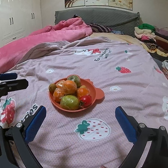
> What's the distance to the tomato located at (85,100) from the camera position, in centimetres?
19.5 centimetres.
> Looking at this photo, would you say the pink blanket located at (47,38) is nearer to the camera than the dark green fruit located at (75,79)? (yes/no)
No.
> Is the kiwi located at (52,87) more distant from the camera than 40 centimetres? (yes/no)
No.
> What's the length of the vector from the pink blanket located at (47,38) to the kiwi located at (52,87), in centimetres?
48.9 centimetres.
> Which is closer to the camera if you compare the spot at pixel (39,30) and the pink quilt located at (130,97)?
The pink quilt located at (130,97).
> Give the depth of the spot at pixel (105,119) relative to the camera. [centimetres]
19.1 centimetres.
